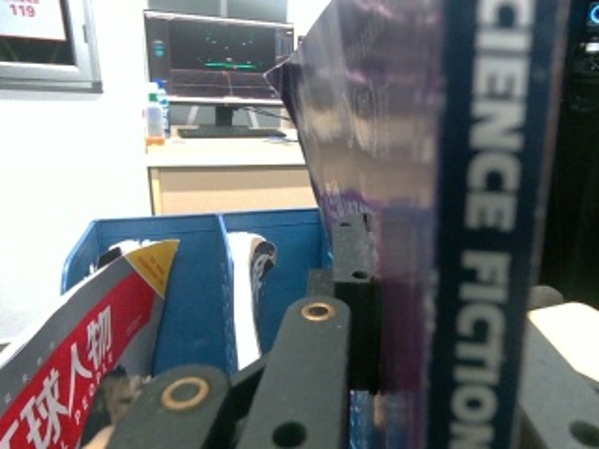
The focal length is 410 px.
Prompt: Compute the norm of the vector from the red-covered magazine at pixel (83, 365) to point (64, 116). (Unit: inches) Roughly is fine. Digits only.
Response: 51

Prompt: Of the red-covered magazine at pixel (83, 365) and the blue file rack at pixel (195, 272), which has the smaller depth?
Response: red-covered magazine

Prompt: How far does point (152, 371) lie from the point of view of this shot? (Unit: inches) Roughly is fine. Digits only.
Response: 13

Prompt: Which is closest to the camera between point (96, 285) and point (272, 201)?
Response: point (96, 285)

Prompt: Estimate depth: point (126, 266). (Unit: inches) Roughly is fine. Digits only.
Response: 10

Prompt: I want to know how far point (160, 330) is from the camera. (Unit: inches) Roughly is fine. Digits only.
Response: 13

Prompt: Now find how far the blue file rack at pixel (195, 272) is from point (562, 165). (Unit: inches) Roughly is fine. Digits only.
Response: 63

